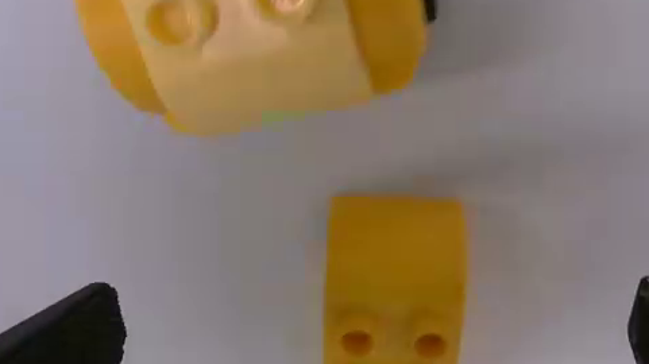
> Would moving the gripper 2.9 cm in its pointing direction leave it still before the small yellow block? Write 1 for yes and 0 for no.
0
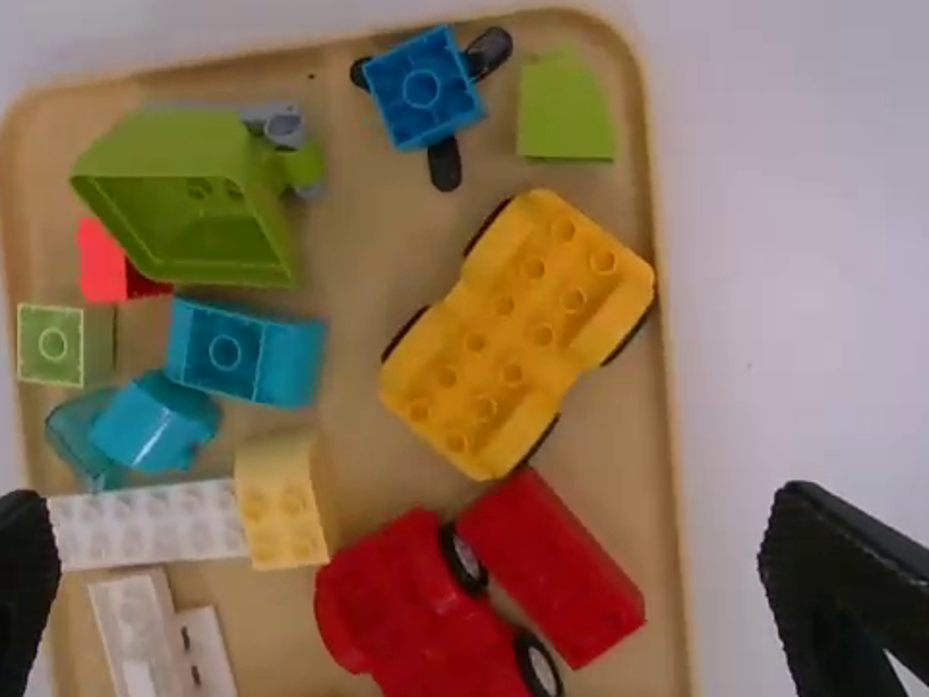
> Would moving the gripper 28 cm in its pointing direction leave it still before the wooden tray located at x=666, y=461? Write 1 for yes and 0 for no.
0
